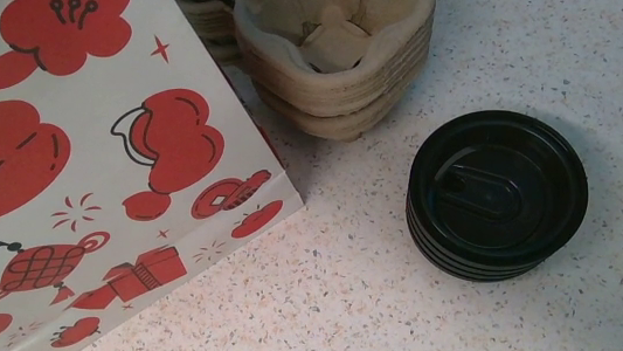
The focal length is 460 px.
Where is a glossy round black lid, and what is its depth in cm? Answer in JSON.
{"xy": [499, 192], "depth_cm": 25.5}
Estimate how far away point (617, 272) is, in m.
0.264
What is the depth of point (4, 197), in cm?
17.4
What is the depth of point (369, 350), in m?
0.284
